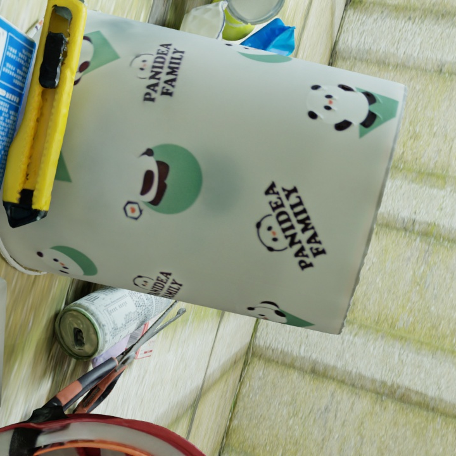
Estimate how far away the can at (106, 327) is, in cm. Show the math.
Opposite edges: (70, 356), (163, 297)
Physical span ≈ 11.6 cm
Span in pixels = √((163 - 70)² + (356 - 297)²) = 110 px
Focal length ≈ 580 px
Depth = focal length × physical span / span in pixels = 580 × 11.6 / 110 = 61.2 cm
